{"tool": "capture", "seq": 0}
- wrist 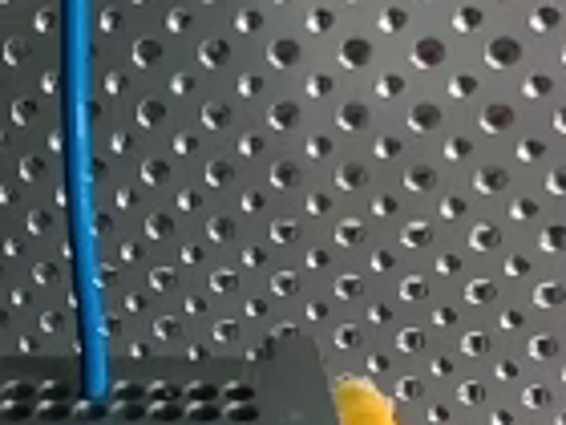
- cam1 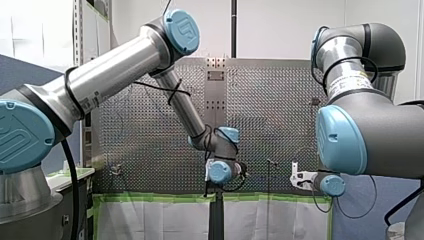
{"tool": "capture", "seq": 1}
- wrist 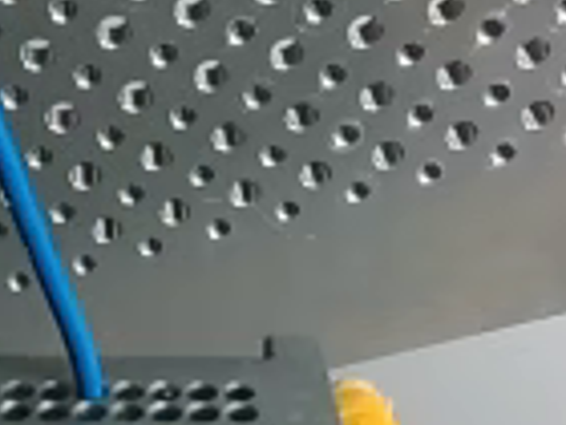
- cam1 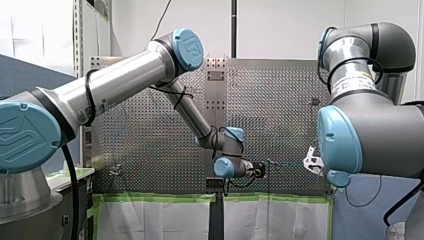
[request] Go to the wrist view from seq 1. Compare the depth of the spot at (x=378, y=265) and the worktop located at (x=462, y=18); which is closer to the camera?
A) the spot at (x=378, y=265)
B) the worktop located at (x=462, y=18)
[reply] B
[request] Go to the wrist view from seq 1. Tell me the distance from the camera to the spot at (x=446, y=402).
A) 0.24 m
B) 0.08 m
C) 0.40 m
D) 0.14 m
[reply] C
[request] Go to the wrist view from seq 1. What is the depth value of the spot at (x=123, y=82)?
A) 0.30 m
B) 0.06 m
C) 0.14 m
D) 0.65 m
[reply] A
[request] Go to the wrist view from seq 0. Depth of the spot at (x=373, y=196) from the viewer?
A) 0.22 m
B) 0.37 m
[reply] B
